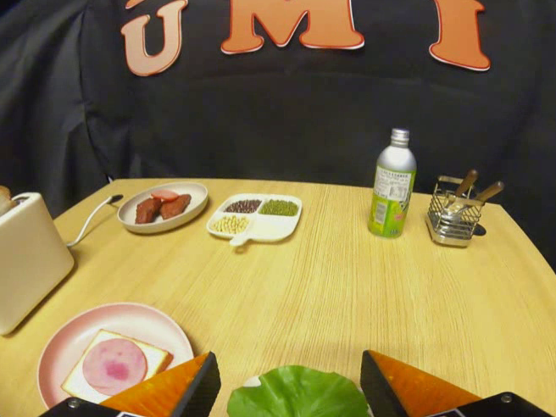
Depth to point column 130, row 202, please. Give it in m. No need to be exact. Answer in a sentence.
Point column 130, row 202 sits about 0.57 meters away.
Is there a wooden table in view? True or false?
True
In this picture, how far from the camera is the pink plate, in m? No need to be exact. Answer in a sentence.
It's roughly 0.22 meters from the lens.
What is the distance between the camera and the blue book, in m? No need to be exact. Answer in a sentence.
I'd need a view that shows the blue book, and this one doesn't.
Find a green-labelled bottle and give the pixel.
column 392, row 186
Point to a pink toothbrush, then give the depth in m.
I don't see a pink toothbrush.
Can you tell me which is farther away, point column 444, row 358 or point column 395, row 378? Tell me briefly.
Looks like point column 444, row 358.
